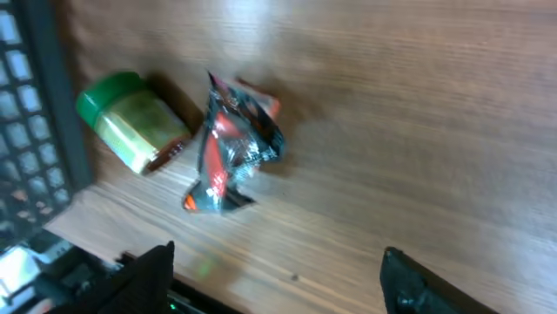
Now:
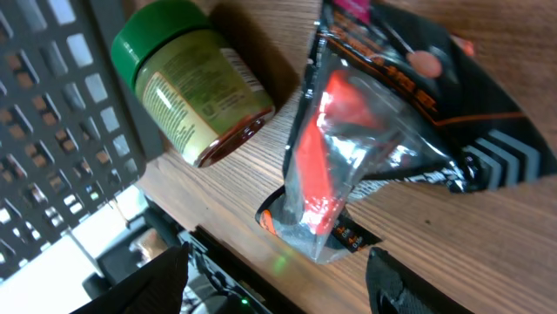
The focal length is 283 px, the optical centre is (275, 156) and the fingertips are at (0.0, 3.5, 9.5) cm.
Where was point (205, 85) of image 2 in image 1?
[147, 120]
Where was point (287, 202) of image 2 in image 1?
[202, 186]
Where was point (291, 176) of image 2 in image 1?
[203, 170]
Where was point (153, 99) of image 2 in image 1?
[107, 131]
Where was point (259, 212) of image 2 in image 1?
[185, 201]
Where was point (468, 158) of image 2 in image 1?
[274, 144]
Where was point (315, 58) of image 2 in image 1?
[209, 106]
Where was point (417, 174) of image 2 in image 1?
[259, 157]
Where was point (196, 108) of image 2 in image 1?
[142, 134]
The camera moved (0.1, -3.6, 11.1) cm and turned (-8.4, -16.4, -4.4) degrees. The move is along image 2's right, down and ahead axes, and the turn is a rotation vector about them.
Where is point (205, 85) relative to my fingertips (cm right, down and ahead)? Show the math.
In image 1: (147, 120)
Lens distortion: small, but the shift is too small to rely on once the turn is undone
Depth ≈ 14.7 cm
Right of the camera = (x - centre x) · depth / focal length = (205 - 275) · 14.7 / 283 = -3.6 cm
Down from the camera = (y - centre y) · depth / focal length = (85 - 156) · 14.7 / 283 = -3.7 cm
From the fingertips = (right, down, depth) - fingertips = (-3.6, -3.7, 14.7) - (0.0, 3.5, 9.5) = (-3.6, -7.2, 5.2) cm
Between the fingers? no
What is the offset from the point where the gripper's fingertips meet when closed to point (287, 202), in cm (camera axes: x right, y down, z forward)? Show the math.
In image 1: (202, 186)
Lens distortion: small
With the camera's turn undone = (202, 186) rotated by (8.4, 16.4, 4.4) degrees = (284, 141)
Shift in y = 141 - 202 = -61 px
Pixels from centre = 141 - 156 = -15 px
Depth = (focal length · move down - pixels from centre · move ahead) / shift = (283 · (-3.6) - (-15) · 11.1) / (-61) = (-1018.8 - (-166.5)) / (-61) = -852.3 / (-61) = 14.0 cm
Right of the camera = (x - centre x) · depth / focal length = (287 - 275) · 14.0 / 283 = 0.6 cm
Down from the camera = (y - centre y) · depth / focal length = (202 - 156) · 14.0 / 283 = 2.3 cm
From the fingertips = (right, down, depth) - fingertips = (0.6, 2.3, 14.0) - (0.0, 3.5, 9.5) = (0.6, -1.2, 4.5) cm
Between the fingers? no
